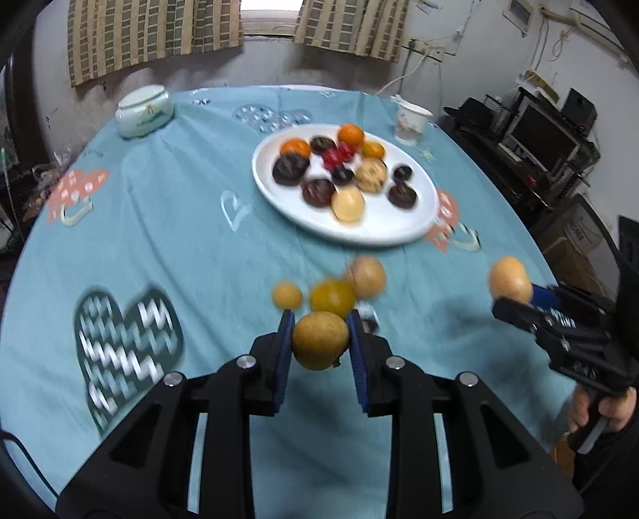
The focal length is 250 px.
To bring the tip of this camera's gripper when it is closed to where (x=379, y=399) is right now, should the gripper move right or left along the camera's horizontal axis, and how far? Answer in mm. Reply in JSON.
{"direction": "right", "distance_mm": 18}

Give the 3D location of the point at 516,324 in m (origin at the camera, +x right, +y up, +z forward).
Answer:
(0.139, -0.050, 0.125)

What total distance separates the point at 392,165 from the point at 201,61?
0.996 m

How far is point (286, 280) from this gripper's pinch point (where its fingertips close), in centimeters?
10.7

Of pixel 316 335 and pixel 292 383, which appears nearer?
pixel 316 335

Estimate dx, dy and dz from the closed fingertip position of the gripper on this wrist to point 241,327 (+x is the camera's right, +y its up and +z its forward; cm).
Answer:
(-6.7, -3.0, 6.8)

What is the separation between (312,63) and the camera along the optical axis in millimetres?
865

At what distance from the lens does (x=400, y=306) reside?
9.26 inches

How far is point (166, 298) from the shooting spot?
0.646ft

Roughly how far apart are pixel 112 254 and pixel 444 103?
1548 millimetres

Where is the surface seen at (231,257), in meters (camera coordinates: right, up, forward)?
(-0.089, -0.005, 0.237)

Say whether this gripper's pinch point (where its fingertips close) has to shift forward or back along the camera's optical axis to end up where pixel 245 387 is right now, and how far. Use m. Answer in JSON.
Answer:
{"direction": "back", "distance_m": 0.064}

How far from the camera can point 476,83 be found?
3.087 ft

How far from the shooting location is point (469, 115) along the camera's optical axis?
3.052ft

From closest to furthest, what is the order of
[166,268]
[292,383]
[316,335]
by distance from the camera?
[316,335]
[292,383]
[166,268]

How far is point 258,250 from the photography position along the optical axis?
24.7cm

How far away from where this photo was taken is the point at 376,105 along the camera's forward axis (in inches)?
21.94

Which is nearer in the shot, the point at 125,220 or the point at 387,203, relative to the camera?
the point at 125,220

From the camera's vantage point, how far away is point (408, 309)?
0.770ft

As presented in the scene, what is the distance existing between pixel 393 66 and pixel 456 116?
0.411 metres

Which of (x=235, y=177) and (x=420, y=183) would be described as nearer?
(x=235, y=177)

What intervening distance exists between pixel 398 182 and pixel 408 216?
73mm

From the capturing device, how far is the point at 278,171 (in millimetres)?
288

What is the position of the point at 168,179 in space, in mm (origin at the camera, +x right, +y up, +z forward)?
(-214, 104, 289)

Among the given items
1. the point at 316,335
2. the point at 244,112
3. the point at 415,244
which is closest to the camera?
the point at 316,335

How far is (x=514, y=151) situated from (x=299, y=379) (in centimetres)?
171.2

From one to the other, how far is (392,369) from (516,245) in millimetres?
402
